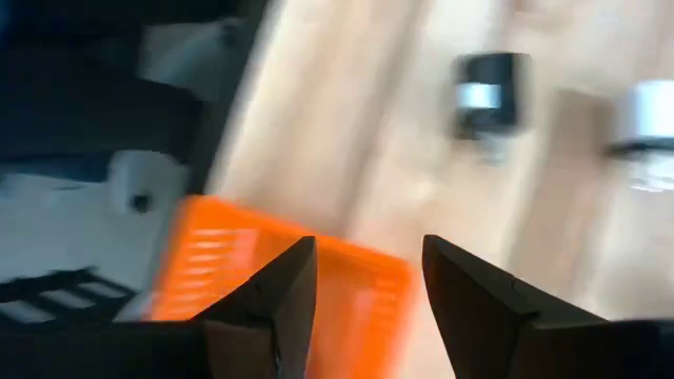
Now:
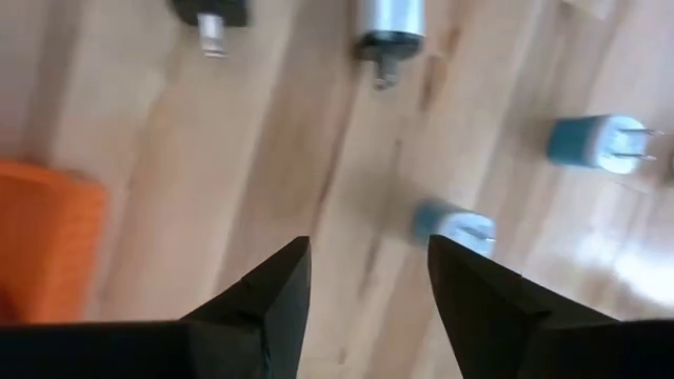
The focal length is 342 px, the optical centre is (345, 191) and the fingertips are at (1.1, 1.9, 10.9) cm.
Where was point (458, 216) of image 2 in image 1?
out of view
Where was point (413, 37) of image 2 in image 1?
out of view
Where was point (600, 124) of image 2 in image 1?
out of view
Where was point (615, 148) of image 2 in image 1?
out of view
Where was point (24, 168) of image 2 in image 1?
[342, 244]
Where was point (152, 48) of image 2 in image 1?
[428, 160]
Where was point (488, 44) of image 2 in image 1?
out of view
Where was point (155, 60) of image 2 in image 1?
[430, 169]
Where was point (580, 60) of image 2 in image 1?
out of view
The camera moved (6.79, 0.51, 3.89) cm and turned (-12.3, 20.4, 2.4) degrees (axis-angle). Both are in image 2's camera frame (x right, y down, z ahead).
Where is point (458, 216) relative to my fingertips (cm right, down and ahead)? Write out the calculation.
In image 1: out of view, so can't triangulate
Depth by eye ≈ 17.1 cm
Right of the camera = (x - centre x) × depth / focal length = (458 - 345) × 17.1 / 342 = 5.7 cm
Down from the camera = (y - centre y) × depth / focal length = (216 - 191) × 17.1 / 342 = 1.3 cm
Offset = (right, down, depth) - fingertips = (5.7, 1.3, 17.1) - (1.1, 1.9, 10.9) = (4.6, -0.6, 6.2) cm
Is that point where the fingertips would close? no
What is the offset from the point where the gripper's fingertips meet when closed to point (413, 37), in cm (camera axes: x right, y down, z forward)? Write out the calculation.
In image 1: out of view, so can't triangulate
Depth by eye ≈ 15.9 cm
Right of the camera = (x - centre x) × depth / focal length = (413 - 345) × 15.9 / 342 = 3.2 cm
Down from the camera = (y - centre y) × depth / focal length = (37 - 191) × 15.9 / 342 = -7.2 cm
Offset = (right, down, depth) - fingertips = (3.2, -7.2, 15.9) - (1.1, 1.9, 10.9) = (2.1, -9.1, 5.0) cm
Is that point where the fingertips would close? no
